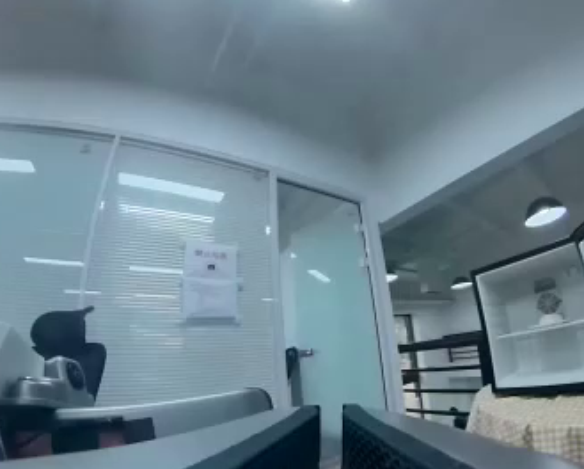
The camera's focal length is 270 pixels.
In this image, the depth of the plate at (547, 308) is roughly 704 mm.
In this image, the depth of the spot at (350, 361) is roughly 1966 mm.
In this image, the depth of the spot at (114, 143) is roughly 1614 mm.
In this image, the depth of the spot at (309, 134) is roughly 2515 mm.
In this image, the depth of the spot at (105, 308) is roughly 1252 mm.
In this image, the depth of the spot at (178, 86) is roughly 2055 mm.
